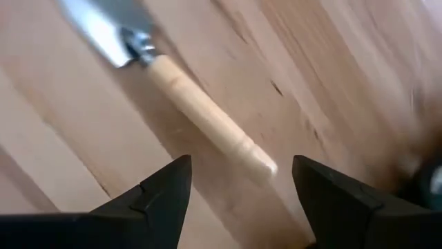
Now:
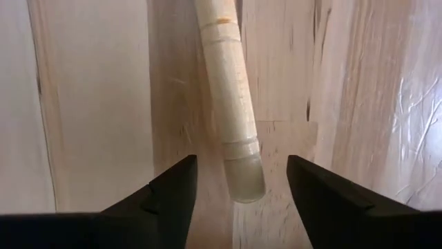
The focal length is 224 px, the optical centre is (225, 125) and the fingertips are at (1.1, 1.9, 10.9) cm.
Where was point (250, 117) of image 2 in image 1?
[233, 127]
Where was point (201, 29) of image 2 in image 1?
[165, 92]
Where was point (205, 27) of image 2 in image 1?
[166, 89]
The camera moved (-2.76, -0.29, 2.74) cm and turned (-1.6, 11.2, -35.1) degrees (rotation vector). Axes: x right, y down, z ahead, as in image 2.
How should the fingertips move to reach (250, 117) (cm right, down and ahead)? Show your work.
Match in image 1: (233, 127)
Lens distortion: small
Without the rotation = (233, 127) rotated by (1.6, -11.2, 35.1) degrees = (191, 112)
Shift in x = 191 - 250 = -59 px
Pixels from centre = 191 - 225 = -34 px
Depth = (focal length × move right - pixels from centre × move ahead) / shift = (224 × (-2.76) - (-34) × 2.74) / (-59) = (-618.24 - (-93.16)) / (-59) = -525.08 / (-59) = 8.9 cm
Right of the camera = (x - centre x) × depth / focal length = (250 - 225) × 8.9 / 224 = 1.0 cm
Down from the camera = (y - centre y) × depth / focal length = (117 - 125) × 8.9 / 224 = -0.3 cm
From the fingertips = (right, down, depth) - fingertips = (1.0, -0.3, 8.9) - (1.1, 1.9, 10.9) = (-0.1, -2.2, -2.0) cm
If I closed now, would that point be between the fingertips? no
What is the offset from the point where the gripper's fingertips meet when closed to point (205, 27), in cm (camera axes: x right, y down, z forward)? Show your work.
Match in image 1: (166, 89)
Lens distortion: small
Without the rotation = (166, 89) rotated by (1.6, -11.2, 35.1) degrees = (155, 38)
Shift in x = 155 - 205 = -50 px
Pixels from centre = 155 - 225 = -70 px
Depth = (focal length × move right - pixels from centre × move ahead) / shift = (224 × (-2.76) - (-70) × 2.74) / (-50) = (-618.24 - (-191.8)) / (-50) = -426.44 / (-50) = 8.5 cm
Right of the camera = (x - centre x) × depth / focal length = (205 - 225) × 8.5 / 224 = -0.8 cm
Down from the camera = (y - centre y) × depth / focal length = (27 - 125) × 8.5 / 224 = -3.7 cm
From the fingertips = (right, down, depth) - fingertips = (-0.8, -3.7, 8.5) - (1.1, 1.9, 10.9) = (-1.9, -5.6, -2.4) cm
If I closed now, would that point be between the fingertips? no
